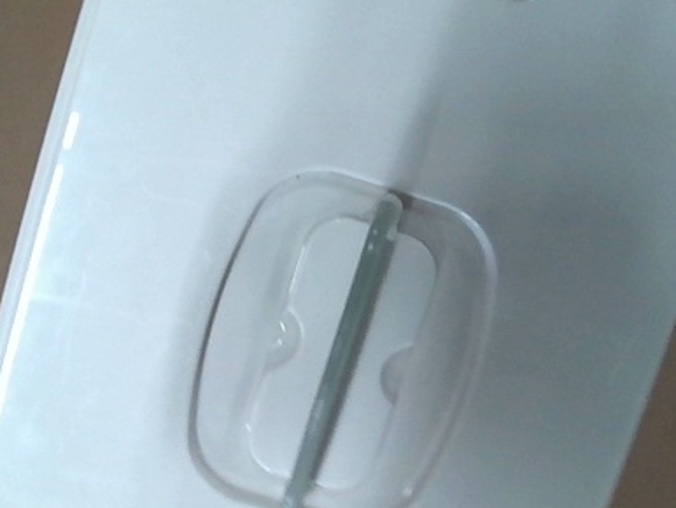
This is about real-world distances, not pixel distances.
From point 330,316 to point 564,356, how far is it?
89 millimetres

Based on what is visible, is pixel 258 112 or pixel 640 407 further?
pixel 640 407

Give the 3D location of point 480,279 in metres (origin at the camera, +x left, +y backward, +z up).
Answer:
(-0.051, -0.244, -0.009)

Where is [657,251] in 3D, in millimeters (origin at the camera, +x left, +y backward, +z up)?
(-117, -250, 1)

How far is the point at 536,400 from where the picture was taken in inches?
9.91

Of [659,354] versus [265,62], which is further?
[659,354]

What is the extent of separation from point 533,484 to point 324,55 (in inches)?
6.89

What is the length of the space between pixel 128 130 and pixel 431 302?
120mm

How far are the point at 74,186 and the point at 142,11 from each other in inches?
2.45

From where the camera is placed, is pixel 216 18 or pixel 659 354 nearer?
pixel 216 18

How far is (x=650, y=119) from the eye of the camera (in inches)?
9.61

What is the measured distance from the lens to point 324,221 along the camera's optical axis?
237 millimetres

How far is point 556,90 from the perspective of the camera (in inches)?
9.42

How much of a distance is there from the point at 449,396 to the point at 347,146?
0.098 metres

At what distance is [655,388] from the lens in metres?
0.257

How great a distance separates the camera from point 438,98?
0.773ft

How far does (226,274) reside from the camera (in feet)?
0.774

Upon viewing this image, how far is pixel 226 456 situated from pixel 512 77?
168 mm

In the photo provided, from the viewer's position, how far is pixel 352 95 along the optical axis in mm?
233

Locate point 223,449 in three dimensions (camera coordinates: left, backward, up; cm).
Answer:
(4.2, -24.3, -7.1)

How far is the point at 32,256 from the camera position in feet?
0.749
